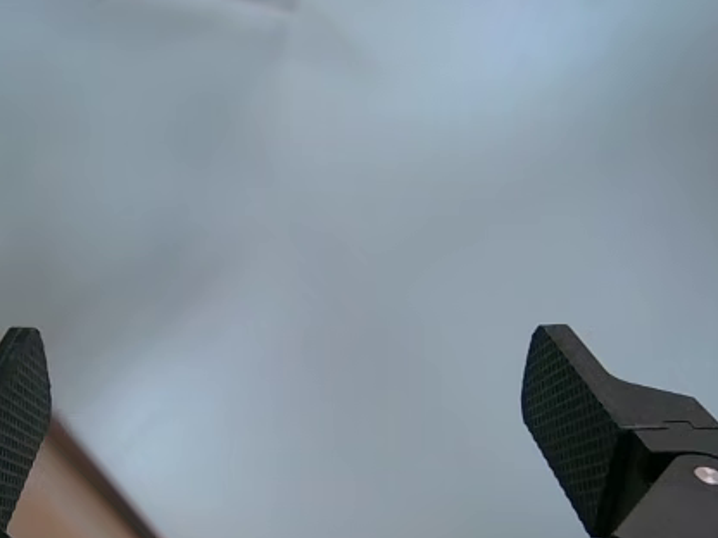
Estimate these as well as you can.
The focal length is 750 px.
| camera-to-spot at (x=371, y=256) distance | 0.453 m |
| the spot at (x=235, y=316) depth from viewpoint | 0.425 m |
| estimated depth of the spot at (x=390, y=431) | 0.465 m |
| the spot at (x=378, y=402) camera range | 0.461 m |
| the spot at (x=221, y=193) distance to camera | 0.418 m |
